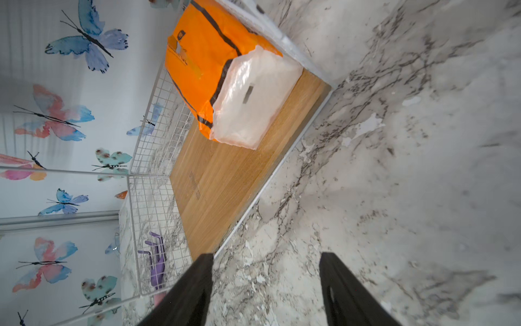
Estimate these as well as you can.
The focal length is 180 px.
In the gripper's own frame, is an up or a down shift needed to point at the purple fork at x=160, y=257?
down
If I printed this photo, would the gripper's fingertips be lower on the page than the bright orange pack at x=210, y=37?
yes
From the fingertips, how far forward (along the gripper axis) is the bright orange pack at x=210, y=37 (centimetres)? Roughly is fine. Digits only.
11
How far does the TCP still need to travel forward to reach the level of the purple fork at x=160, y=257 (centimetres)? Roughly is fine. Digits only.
20
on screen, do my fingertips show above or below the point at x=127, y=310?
above
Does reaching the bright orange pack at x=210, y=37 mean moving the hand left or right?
left
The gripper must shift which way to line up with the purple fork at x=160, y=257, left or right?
left
